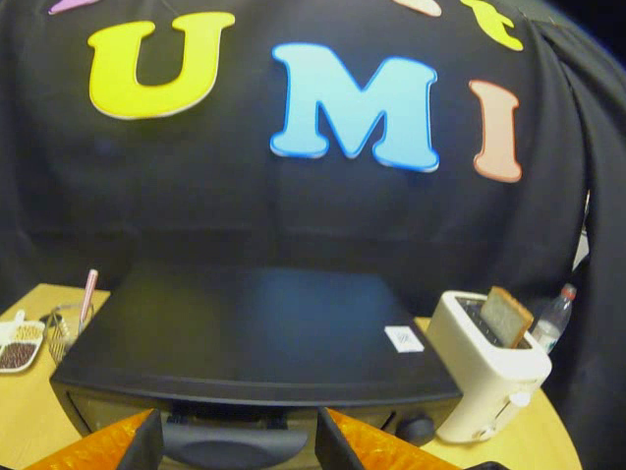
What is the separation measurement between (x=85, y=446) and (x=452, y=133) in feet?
2.748

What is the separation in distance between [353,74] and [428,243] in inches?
18.44

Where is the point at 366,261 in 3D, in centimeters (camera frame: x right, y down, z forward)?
(12.2, 6.4, 71.4)

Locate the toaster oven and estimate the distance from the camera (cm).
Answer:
(251, 345), 22.0 cm

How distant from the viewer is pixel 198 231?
63.0 cm

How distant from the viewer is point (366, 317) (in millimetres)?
292

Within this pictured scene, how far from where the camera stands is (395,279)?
0.739 m

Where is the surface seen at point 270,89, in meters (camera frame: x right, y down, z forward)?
(-0.067, -0.349, 0.589)

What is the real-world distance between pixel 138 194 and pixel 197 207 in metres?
0.133

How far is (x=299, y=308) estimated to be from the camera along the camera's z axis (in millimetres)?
290

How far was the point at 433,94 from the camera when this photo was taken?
645 mm

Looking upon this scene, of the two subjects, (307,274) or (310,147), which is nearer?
(307,274)

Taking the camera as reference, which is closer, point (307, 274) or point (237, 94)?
point (307, 274)

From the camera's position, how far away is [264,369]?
195mm

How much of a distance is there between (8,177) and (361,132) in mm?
834

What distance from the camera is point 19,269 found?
0.547 metres

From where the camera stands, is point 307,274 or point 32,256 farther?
point 32,256

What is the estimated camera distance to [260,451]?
0.133 meters
